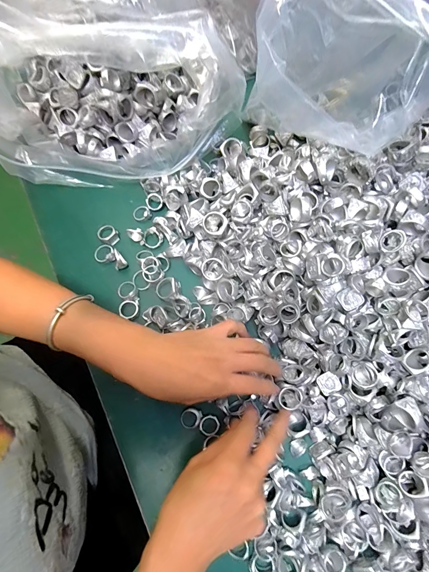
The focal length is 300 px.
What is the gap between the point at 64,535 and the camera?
0.23 metres

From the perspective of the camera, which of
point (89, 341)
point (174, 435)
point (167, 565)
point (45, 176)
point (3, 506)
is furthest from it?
point (45, 176)

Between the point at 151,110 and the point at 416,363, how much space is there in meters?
0.42

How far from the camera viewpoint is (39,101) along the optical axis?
0.41 m

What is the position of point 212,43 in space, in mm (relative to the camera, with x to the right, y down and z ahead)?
(-1, -209, 270)

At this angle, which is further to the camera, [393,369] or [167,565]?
[393,369]

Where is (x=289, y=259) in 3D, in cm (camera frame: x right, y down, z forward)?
(7.6, -2.5, 29.9)

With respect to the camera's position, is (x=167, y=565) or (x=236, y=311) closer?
(x=167, y=565)

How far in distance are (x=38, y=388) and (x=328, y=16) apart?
0.50 metres

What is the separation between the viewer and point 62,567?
20.5cm

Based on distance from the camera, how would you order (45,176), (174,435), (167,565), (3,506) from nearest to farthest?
(3,506)
(167,565)
(174,435)
(45,176)

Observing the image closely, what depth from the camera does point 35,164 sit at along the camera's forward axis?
0.39 m

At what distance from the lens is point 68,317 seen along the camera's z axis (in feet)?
0.90

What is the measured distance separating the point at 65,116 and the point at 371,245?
0.41 meters

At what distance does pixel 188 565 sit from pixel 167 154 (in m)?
0.42

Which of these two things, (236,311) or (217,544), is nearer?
(217,544)

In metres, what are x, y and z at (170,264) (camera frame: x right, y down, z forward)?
(-0.053, -0.025, 0.368)

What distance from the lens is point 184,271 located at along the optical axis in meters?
0.37

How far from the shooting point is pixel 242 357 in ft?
0.88

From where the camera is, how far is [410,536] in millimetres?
260

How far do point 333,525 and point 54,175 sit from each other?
1.630 feet

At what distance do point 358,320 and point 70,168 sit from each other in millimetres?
387

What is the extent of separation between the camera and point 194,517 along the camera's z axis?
8.27 inches
